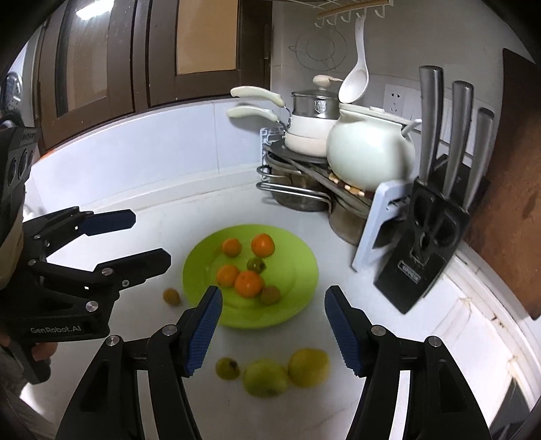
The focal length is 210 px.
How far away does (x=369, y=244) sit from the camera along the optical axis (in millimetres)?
292

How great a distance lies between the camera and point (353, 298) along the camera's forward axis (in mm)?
305

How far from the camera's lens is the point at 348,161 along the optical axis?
0.940 feet

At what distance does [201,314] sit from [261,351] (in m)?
0.190

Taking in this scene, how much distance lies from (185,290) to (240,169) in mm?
403

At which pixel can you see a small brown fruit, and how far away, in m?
(171, 297), 0.274 m

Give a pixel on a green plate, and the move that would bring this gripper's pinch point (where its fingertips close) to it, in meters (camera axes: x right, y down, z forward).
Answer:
(298, 271), offset (0.038, 0.026, 0.207)

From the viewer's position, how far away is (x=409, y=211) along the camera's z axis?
234mm

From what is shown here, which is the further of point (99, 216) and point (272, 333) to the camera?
point (272, 333)

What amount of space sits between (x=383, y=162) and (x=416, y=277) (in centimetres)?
17.1

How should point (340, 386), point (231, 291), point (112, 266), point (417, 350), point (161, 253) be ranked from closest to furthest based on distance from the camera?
point (417, 350) < point (112, 266) < point (161, 253) < point (340, 386) < point (231, 291)

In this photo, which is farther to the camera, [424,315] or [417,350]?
[424,315]

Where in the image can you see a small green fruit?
(227, 368)

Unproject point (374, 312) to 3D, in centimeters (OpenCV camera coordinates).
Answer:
(15.7, 12.4, 28.1)

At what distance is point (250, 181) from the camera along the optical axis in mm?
606

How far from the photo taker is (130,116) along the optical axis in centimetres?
39.7

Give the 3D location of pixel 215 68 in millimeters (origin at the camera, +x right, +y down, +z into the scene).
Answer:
(-164, -465, 436)

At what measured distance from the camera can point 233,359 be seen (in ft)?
0.741

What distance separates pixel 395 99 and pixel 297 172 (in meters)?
0.296

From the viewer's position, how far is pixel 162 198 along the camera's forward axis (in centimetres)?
51.2
